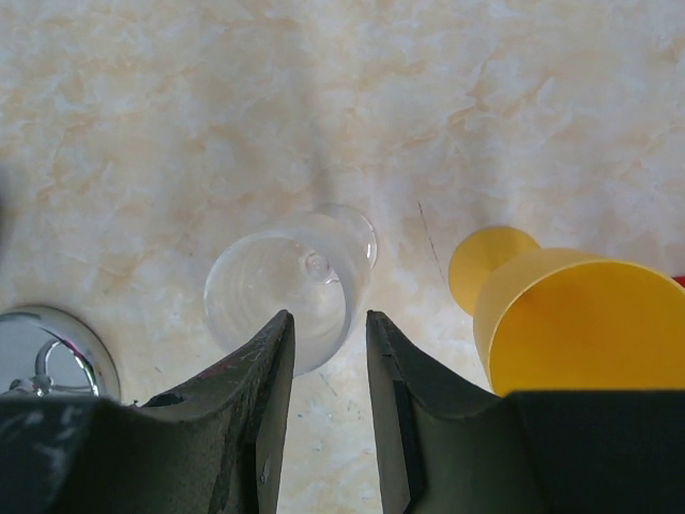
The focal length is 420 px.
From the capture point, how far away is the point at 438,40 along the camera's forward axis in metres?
0.304

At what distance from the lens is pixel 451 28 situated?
11.90 inches

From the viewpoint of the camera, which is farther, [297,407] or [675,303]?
[297,407]

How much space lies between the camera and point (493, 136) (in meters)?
0.310

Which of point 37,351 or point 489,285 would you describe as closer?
point 489,285

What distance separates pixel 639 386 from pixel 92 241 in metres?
0.396

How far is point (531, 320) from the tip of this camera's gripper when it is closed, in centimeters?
16.1

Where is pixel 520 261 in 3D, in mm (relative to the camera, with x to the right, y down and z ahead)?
(84, 1, 197)

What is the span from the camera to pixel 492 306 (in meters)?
0.183

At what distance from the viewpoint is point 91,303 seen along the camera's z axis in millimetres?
369

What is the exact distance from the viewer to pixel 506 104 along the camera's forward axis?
1.002 ft

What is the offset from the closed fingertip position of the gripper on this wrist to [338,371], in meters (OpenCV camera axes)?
(0.001, 0.072, 0.202)

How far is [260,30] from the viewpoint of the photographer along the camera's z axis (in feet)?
1.042

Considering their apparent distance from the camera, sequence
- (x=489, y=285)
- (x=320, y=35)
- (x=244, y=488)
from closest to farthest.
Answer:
(x=244, y=488) → (x=489, y=285) → (x=320, y=35)

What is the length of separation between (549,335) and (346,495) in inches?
9.35

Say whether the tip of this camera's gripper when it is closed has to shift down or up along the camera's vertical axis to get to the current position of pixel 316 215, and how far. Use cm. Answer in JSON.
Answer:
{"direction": "up", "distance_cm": 5.6}

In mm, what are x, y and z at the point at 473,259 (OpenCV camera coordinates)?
(101, -1, 323)

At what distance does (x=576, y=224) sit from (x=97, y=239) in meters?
0.389

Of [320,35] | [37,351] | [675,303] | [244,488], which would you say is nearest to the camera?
[244,488]

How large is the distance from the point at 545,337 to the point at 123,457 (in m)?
0.250

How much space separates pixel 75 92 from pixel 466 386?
392 mm

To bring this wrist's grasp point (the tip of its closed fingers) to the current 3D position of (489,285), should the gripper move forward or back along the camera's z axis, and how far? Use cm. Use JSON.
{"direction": "forward", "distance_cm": 5.6}

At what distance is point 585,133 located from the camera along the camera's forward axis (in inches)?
11.89

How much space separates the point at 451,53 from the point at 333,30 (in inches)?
3.50

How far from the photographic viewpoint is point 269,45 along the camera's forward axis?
319 mm

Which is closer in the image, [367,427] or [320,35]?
[320,35]

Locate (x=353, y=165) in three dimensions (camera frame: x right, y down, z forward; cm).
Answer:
(0.9, -7.3, 32.4)
